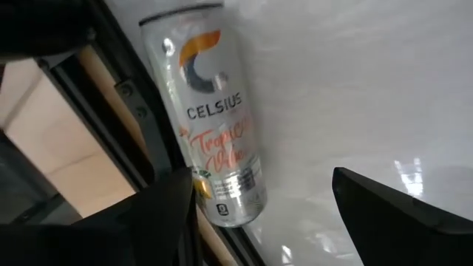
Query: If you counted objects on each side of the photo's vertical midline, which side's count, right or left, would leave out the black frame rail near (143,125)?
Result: right
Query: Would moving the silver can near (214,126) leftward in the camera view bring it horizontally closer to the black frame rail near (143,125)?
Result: yes
